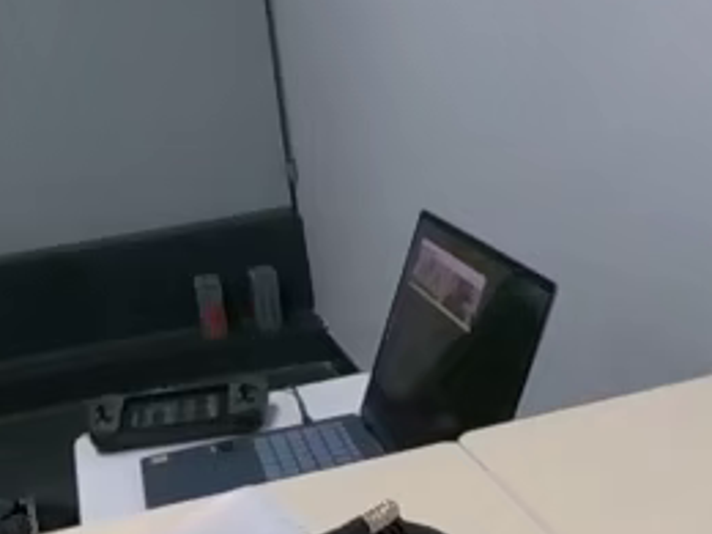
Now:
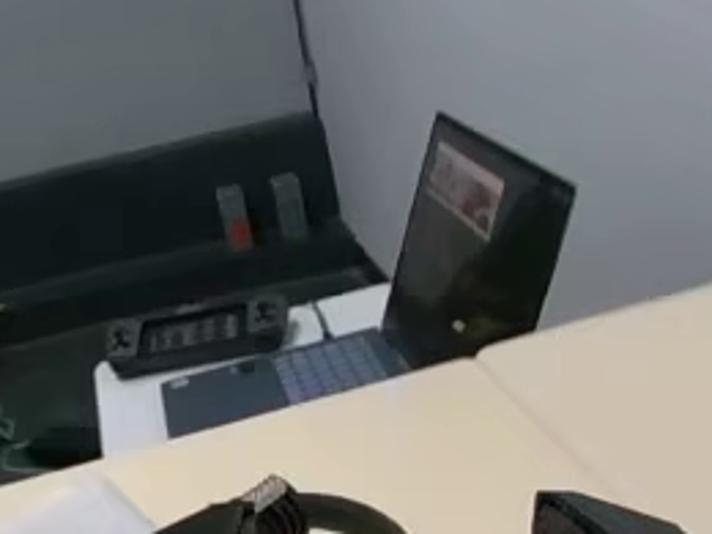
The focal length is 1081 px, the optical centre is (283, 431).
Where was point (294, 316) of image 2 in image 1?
[273, 399]
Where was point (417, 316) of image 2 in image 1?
[395, 403]
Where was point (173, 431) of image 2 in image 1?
[152, 502]
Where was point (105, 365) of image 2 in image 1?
[85, 438]
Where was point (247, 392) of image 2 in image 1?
[227, 470]
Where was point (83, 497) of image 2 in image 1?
moved
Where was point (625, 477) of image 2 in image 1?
out of view
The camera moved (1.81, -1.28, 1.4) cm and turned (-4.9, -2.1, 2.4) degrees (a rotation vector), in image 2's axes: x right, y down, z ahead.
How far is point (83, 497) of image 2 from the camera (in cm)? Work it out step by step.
In image 1: it moved, so can't triangulate
Depth by eye ≈ 16.6 cm
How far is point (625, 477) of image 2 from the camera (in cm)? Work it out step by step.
In image 1: out of view, so can't triangulate
Depth by eye ≈ 53.7 cm
